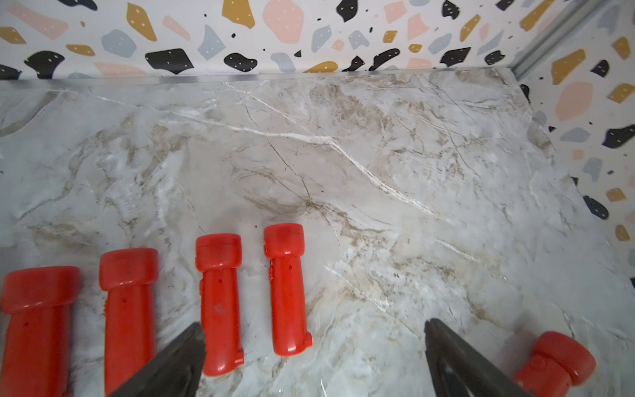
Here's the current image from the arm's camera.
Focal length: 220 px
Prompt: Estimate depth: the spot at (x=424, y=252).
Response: Maybe 11.7 in.

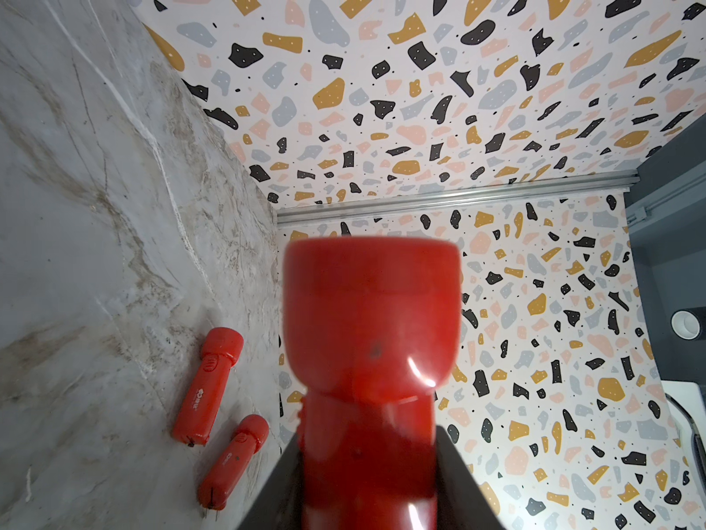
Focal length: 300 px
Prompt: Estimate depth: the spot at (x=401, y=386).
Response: Maybe 2.5 in.

